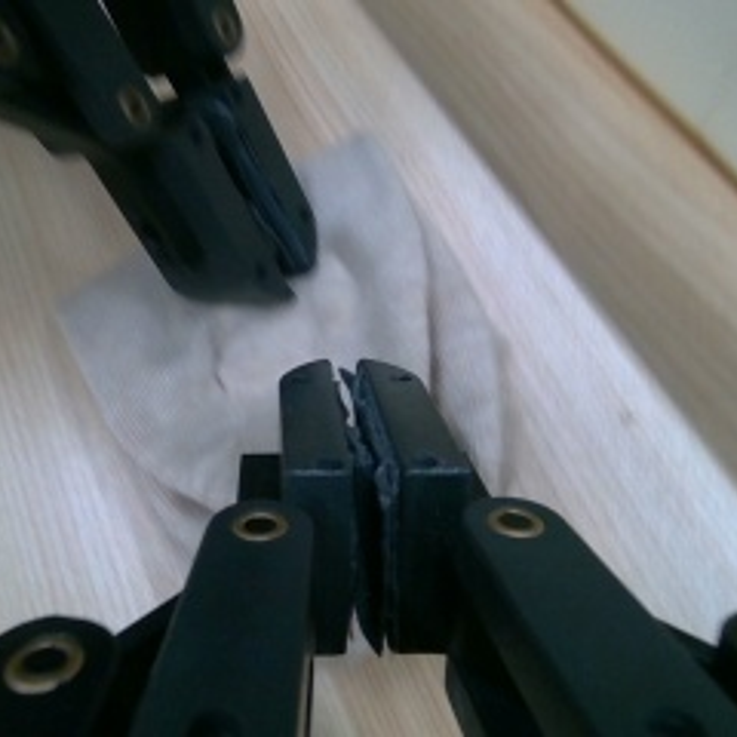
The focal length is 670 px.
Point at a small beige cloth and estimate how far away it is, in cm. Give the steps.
Position in the image: (185, 360)
Endpoints: (147, 470), (472, 289)
Apparent size = √((472 - 147)² + (470 - 289)²) = 372 px
Physical size ≈ 8.4 cm
Depth = focal length · physical size / apparent size = 670 · 8.4 / 372 = 15.1 cm
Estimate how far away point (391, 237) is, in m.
0.152
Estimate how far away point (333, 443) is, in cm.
7.4
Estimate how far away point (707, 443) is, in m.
0.134
